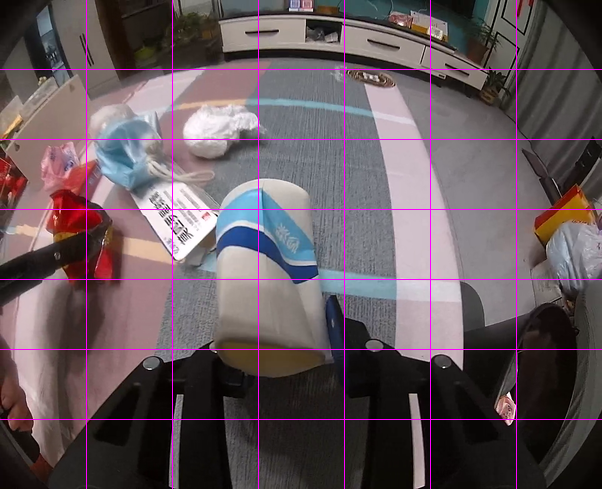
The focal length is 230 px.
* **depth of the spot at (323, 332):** 3.5 inches.
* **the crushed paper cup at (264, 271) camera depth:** 3.0 inches.
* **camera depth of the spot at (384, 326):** 5.2 inches.
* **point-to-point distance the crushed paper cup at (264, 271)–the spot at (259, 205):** 1.1 inches.
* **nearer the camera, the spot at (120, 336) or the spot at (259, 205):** The spot at (259, 205).
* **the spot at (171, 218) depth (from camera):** 5.5 inches.
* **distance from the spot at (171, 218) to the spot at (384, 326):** 6.2 inches.
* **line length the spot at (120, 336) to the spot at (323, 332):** 5.8 inches.
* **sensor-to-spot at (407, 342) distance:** 5.0 inches.
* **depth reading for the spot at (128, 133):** 5.1 inches.
